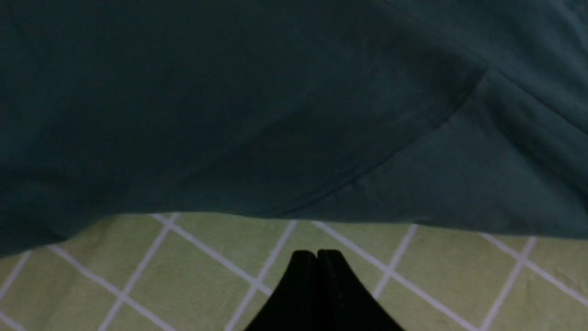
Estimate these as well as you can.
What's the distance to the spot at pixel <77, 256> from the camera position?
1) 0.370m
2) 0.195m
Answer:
2) 0.195m
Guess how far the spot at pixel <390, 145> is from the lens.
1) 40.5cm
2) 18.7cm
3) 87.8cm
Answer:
2) 18.7cm
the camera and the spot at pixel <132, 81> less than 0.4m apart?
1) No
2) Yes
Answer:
2) Yes
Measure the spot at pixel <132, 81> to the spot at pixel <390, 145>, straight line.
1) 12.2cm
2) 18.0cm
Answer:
1) 12.2cm
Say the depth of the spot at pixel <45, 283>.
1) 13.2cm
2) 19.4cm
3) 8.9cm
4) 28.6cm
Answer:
2) 19.4cm
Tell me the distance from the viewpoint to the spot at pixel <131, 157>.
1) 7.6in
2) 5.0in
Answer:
1) 7.6in
